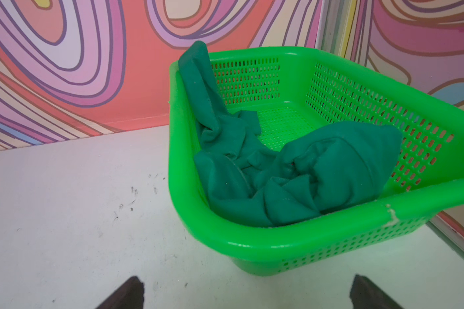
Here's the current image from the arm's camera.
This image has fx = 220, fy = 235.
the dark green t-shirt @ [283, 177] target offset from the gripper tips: Right 3.0 cm; up 0.1 cm; forward 8.4 cm
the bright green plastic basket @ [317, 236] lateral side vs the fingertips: Right
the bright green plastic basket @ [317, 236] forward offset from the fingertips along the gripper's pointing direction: 2.2 cm
